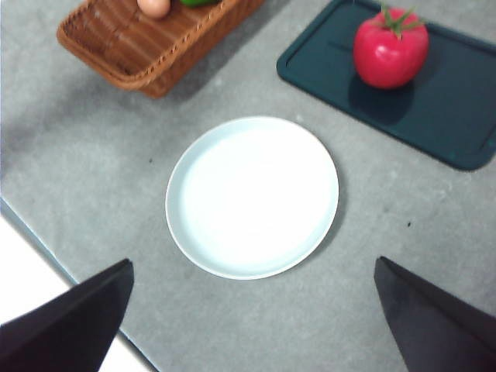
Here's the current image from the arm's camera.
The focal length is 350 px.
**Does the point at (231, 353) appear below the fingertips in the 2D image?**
yes

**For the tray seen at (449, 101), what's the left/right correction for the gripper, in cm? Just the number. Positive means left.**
-22

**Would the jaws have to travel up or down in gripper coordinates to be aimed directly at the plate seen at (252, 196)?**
down

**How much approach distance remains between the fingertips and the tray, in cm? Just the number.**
29

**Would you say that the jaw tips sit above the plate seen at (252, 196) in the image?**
no

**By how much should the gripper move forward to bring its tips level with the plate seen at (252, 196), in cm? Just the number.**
25

